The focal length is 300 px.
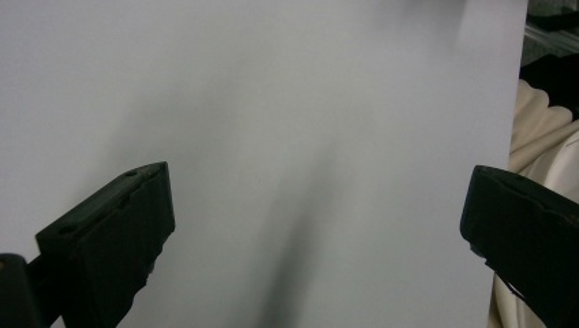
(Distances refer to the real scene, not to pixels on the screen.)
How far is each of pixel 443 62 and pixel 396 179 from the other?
102 mm

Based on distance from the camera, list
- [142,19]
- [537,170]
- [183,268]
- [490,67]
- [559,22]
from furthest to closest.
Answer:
[559,22], [537,170], [490,67], [142,19], [183,268]

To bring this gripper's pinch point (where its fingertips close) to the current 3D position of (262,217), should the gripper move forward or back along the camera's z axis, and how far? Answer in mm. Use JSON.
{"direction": "forward", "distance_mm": 57}

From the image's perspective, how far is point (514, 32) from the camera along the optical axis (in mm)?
236

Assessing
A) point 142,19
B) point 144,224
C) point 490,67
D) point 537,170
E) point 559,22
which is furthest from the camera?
point 559,22

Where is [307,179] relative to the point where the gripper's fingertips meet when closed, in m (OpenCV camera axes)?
(0.002, 0.002, 0.067)

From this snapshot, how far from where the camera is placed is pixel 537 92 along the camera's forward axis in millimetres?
300

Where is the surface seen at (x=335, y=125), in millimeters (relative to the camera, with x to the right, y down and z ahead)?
(30, -26, 193)

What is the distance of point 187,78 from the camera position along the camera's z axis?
18.8 cm

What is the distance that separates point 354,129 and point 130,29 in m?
0.16

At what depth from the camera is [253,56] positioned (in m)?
0.20

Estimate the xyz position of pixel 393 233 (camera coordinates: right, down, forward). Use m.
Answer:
(0.063, 0.041, 0.179)

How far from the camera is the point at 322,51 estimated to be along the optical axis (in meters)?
0.21

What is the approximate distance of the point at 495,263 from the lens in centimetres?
7.9

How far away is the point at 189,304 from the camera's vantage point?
6.01 inches

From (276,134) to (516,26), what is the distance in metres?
0.22

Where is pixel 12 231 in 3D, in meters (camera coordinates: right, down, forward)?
(-0.141, 0.034, 0.150)

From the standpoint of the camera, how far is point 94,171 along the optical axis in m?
0.17

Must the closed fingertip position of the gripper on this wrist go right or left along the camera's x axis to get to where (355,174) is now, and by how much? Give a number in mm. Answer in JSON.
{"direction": "right", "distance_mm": 32}

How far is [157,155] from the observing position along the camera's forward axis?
0.17 meters

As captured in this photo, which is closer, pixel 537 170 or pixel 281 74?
pixel 281 74

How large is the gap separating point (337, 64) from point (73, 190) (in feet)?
0.59

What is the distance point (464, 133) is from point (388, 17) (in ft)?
0.34

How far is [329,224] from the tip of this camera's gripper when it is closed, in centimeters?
6.9

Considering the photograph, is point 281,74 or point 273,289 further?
point 281,74

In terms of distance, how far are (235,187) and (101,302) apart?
0.11m

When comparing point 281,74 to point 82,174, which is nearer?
point 82,174
